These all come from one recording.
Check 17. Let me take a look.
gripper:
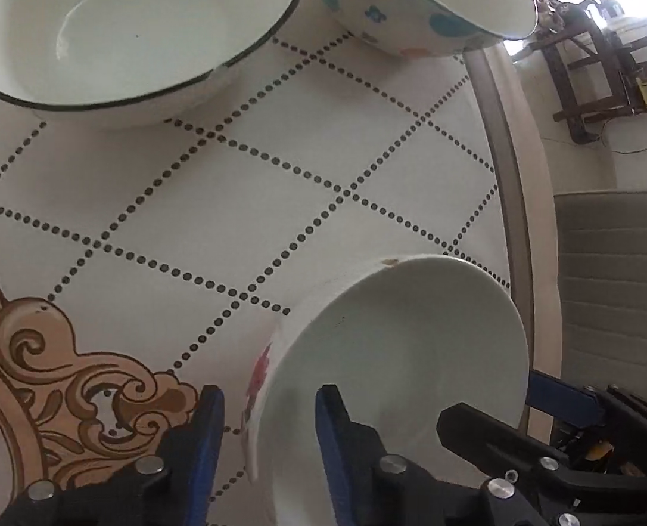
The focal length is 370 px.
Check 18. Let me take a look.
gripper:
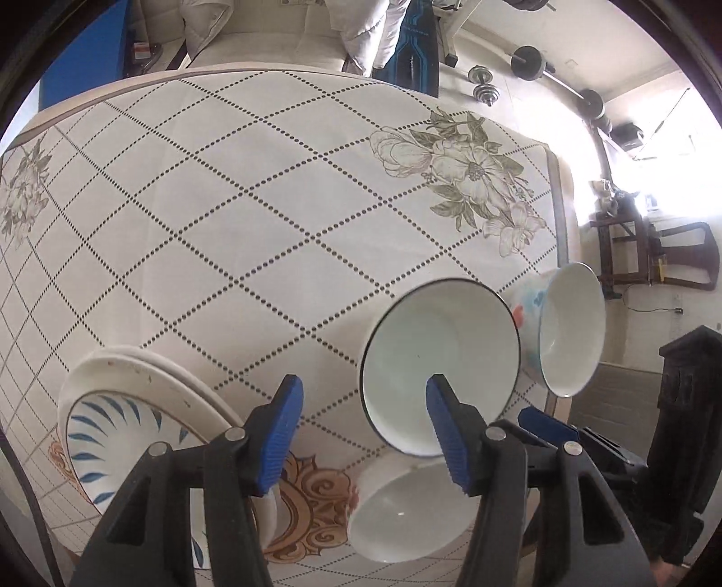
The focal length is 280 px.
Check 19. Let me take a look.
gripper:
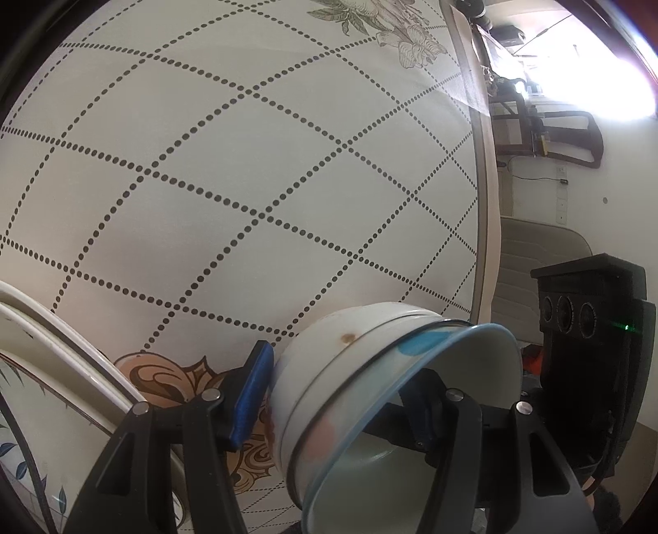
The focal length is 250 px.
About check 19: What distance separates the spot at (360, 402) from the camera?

0.070 m.

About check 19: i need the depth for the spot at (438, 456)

0.061 m.

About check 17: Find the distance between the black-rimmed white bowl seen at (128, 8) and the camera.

0.119 m.

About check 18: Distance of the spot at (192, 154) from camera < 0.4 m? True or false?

True.

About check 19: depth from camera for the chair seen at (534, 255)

0.551 m.

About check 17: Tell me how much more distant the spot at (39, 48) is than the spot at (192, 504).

0.042 m.

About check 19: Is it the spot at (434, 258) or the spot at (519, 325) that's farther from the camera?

The spot at (519, 325).

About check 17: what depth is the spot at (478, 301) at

0.130 m.

